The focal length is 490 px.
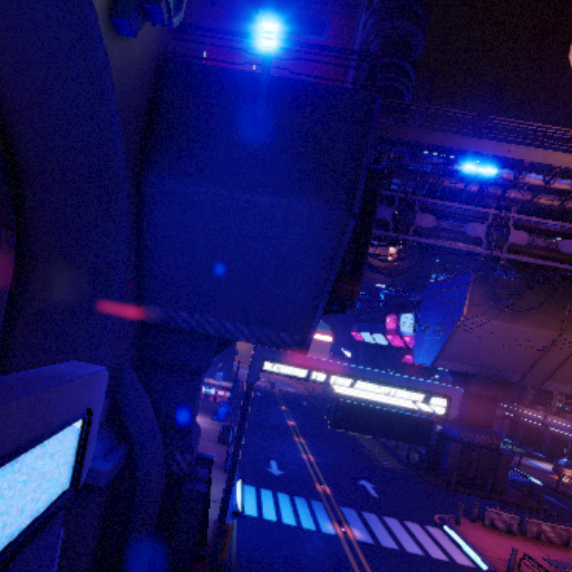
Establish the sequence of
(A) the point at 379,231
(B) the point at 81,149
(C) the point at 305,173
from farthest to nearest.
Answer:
(A) the point at 379,231, (C) the point at 305,173, (B) the point at 81,149

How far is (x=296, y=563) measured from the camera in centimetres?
1693

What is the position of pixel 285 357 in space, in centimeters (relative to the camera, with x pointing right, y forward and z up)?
(-9, 1277, -189)

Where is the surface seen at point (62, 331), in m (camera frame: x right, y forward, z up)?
(-5.39, 11.14, -1.10)

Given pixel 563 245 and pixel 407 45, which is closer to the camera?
pixel 563 245

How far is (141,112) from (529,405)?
61.4m

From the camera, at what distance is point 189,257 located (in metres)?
12.7

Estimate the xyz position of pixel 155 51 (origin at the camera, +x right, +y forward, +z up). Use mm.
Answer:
(-2894, 10878, 5014)

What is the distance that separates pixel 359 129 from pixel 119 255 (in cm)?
612

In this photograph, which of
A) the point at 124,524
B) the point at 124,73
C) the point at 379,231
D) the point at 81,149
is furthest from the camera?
the point at 379,231

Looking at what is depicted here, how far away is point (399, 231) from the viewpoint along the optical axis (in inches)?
1150

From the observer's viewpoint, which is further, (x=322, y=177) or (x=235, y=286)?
(x=235, y=286)

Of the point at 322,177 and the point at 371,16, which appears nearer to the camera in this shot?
the point at 322,177

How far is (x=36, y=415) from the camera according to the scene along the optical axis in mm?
2203

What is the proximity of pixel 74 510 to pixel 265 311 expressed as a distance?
7.02 m

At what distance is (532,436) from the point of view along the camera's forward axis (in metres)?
59.4

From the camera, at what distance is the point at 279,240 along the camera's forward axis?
1224 centimetres

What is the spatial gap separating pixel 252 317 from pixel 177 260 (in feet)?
8.93

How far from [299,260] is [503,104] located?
82286mm

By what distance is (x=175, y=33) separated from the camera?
40.7ft

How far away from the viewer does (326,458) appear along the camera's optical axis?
3383cm

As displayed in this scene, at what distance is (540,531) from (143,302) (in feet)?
78.8

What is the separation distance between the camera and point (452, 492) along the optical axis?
32693 millimetres
